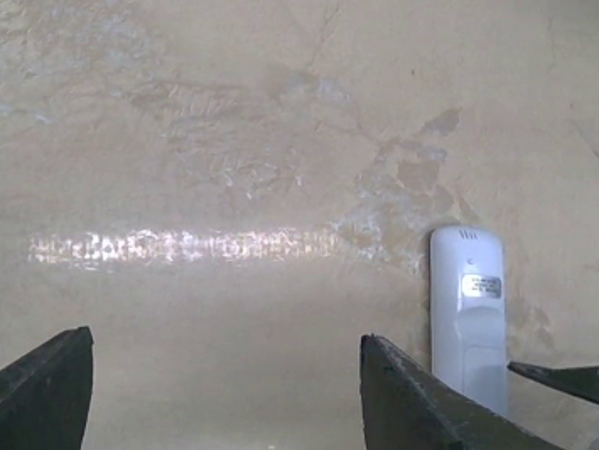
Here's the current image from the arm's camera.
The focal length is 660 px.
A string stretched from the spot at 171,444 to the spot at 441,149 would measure 22.8 cm.
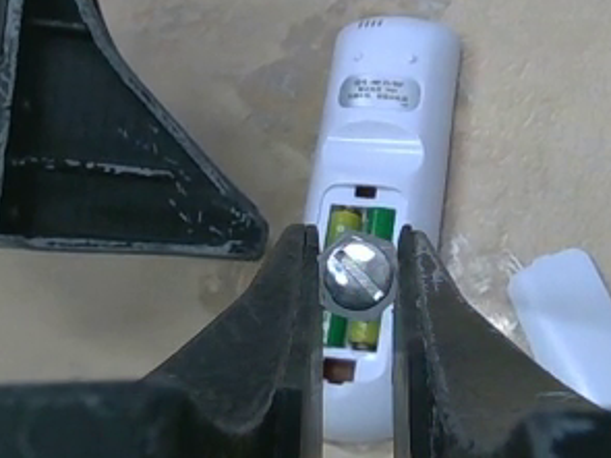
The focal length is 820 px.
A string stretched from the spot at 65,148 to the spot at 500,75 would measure 14.6 cm.
